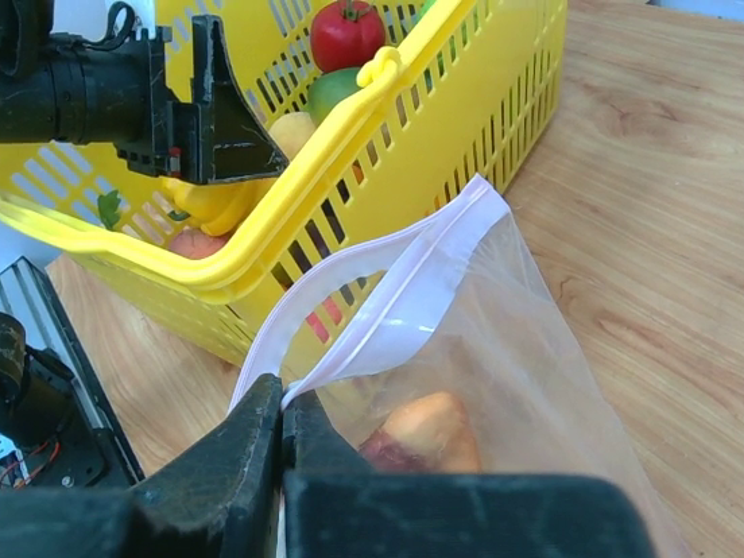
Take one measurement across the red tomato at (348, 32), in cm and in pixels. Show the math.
Physical size ≈ 7.5 cm
Opposite edges: (312, 39), (385, 27)
Apparent size = √((385 - 312)² + (39 - 27)²) = 74 px
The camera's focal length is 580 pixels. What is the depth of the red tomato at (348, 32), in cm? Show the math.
Depth = focal length × physical size / apparent size = 580 × 7.5 / 74 = 58.8 cm
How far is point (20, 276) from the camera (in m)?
0.764
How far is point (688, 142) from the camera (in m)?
0.495
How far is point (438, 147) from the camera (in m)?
0.378
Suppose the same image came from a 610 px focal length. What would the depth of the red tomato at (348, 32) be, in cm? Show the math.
Depth = focal length × physical size / apparent size = 610 × 7.5 / 74 = 61.8 cm
